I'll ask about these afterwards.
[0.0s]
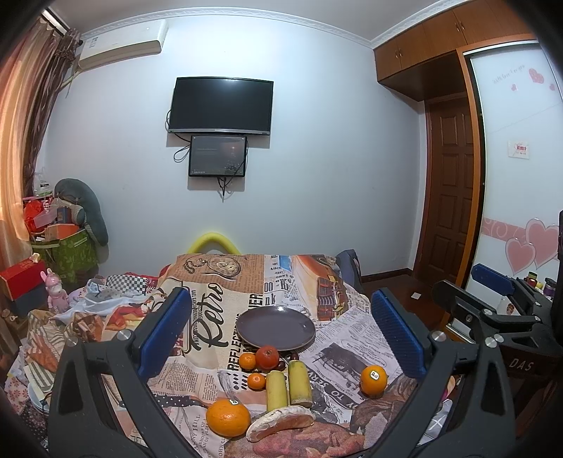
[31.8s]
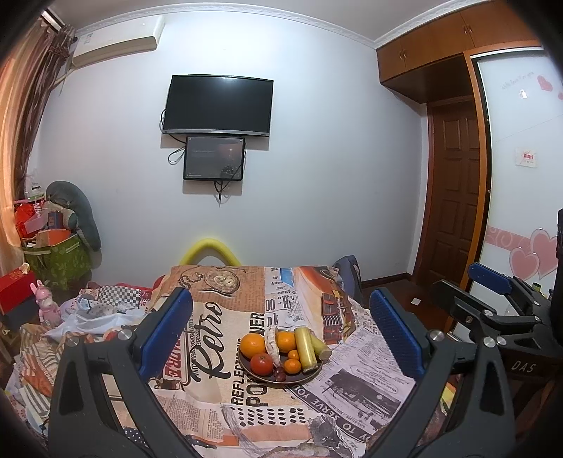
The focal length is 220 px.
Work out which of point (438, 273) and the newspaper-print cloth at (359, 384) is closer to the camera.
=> The newspaper-print cloth at (359, 384).
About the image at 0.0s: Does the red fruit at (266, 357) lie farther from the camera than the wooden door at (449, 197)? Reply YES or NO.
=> NO.
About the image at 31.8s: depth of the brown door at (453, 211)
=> 160.4 centimetres.
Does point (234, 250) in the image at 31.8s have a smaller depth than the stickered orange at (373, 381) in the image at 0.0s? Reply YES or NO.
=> NO.
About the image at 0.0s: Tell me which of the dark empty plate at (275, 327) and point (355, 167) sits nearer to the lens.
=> The dark empty plate at (275, 327).
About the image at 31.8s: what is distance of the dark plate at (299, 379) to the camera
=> 36.3 centimetres.
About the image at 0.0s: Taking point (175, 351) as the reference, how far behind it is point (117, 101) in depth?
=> 73.4 centimetres.
